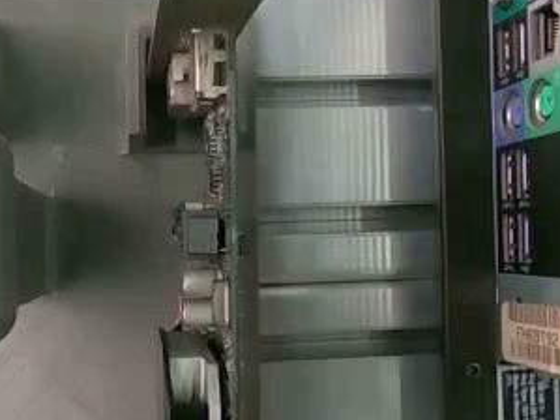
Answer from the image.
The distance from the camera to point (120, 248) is 22.1 centimeters.
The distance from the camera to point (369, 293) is 24.1 centimeters.
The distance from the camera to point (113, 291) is 22.0 centimeters.
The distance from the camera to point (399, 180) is 24.4 centimeters.
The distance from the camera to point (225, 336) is 15.1 centimeters.
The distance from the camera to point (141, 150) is 21.7 centimeters.
